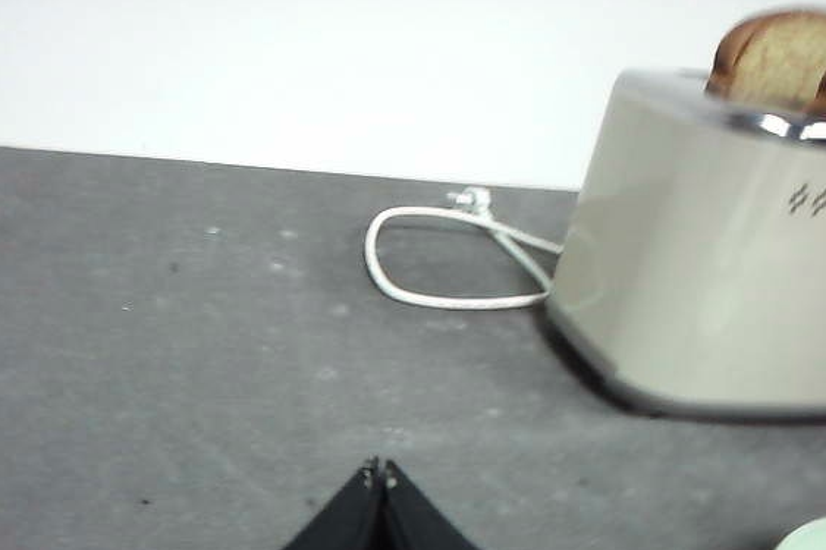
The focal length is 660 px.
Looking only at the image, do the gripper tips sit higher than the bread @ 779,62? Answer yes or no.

No

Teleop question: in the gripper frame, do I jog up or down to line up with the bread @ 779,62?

Up

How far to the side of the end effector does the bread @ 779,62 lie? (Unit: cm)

Right by 24.1cm

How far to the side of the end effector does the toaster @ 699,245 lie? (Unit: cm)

Right by 16.8cm

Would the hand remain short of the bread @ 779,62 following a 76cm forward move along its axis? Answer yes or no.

No

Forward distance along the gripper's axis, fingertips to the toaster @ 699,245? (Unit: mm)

Approximately 234mm

